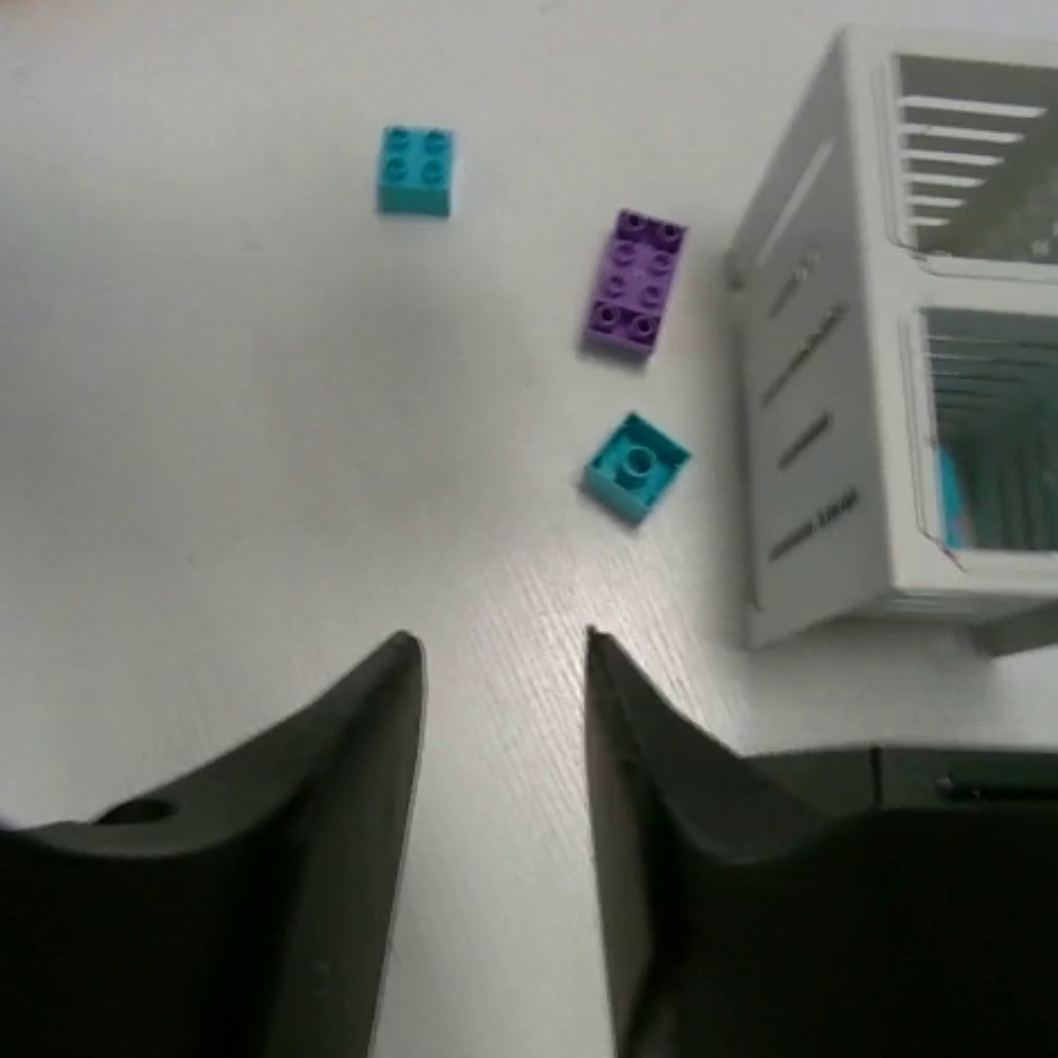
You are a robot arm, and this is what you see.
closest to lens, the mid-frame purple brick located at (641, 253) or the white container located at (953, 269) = white container
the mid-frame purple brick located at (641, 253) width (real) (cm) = 3.0
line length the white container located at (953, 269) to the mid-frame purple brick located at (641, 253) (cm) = 15.3
